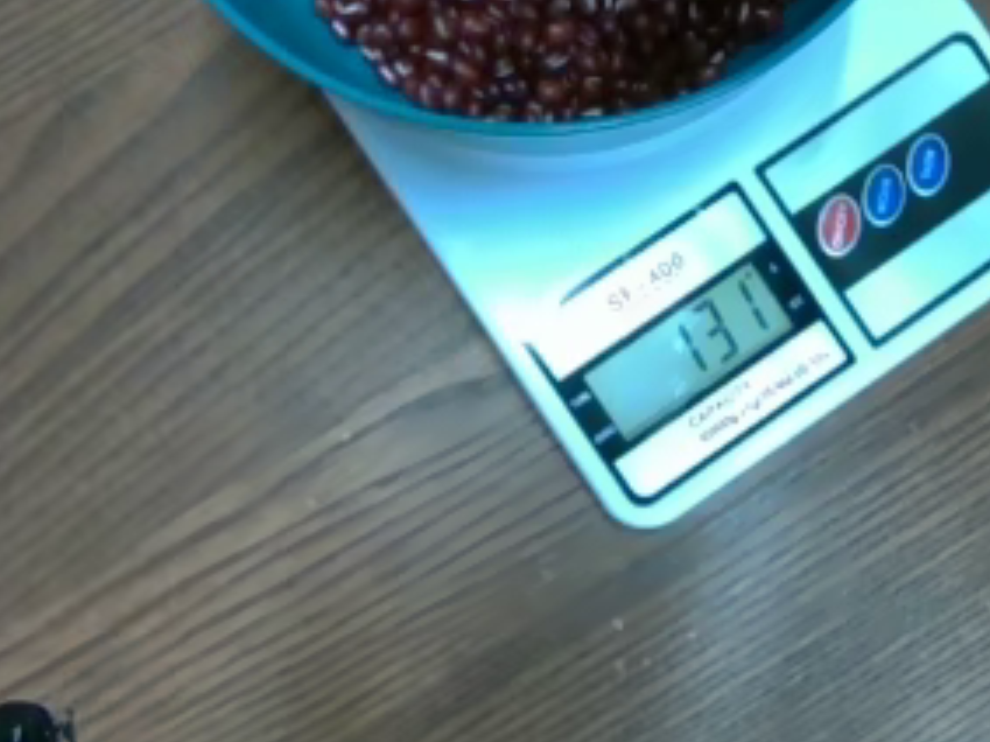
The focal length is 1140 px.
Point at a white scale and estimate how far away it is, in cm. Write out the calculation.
Pixel: (711, 264)
Endpoints: (487, 327), (966, 5)
Span in the image = √((966 - 487)² + (327 - 5)²) = 577 px
Real span ≈ 15.1 cm
Depth = focal length · real span / span in the image = 1140 · 15.1 / 577 = 29.8 cm
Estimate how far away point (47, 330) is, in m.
0.306
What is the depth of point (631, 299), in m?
0.289
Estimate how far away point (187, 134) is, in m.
0.313
